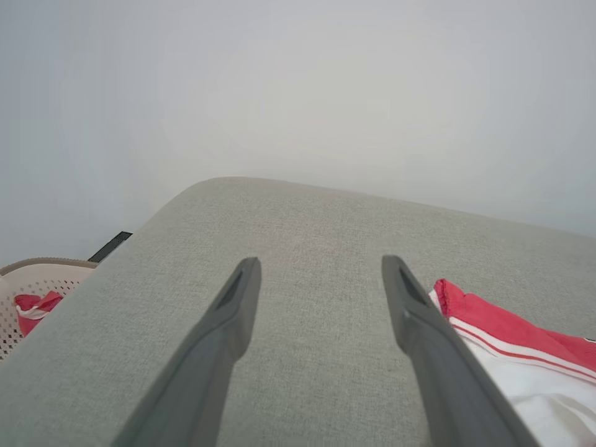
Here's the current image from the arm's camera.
Along the optical axis, the point at 159,259 is offset behind the point at 102,302 by 4.6 centimeters.
For the point at 116,318 versus the point at 260,242, the deeper object is the point at 260,242.
Measured from the camera, the point at 466,298 is 28.0 centimeters away.
The point at 242,419 has a depth from the camera of 21.4 centimeters.
The distance from the camera to the point at 459,297 comes out to 28.2 centimeters.
